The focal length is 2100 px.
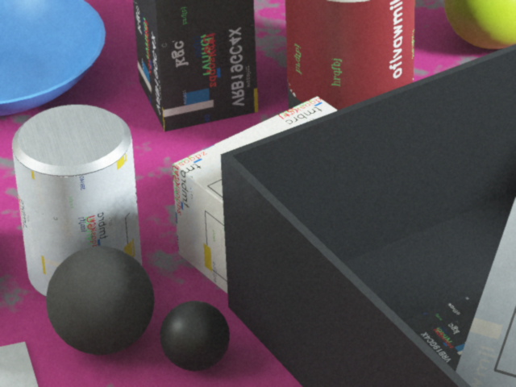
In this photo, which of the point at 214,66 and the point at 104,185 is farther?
the point at 214,66

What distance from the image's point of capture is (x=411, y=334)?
3.689 ft

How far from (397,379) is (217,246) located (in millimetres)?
215

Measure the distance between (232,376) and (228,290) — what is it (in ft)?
0.217

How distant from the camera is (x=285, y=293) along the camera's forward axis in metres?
1.248

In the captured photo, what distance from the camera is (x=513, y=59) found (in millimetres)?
1348

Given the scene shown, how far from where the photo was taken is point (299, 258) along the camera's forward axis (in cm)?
121.2

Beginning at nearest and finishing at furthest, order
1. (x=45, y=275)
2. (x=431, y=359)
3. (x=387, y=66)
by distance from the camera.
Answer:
(x=431, y=359) → (x=45, y=275) → (x=387, y=66)

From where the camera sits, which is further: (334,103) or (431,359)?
(334,103)

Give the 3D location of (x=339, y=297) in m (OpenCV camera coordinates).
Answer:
(0.046, 0.059, 1.183)

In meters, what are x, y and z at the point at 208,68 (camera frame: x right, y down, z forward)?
(-0.035, -0.088, 1.471)

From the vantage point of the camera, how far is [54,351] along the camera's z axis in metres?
1.305

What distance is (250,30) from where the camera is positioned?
1464mm

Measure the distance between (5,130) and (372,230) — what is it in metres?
0.298

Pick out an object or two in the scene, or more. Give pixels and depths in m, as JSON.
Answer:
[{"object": "ball", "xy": [194, 335], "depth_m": 1.259}]

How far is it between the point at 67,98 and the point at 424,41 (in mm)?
272

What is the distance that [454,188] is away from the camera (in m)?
1.382

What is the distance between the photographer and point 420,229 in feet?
4.544
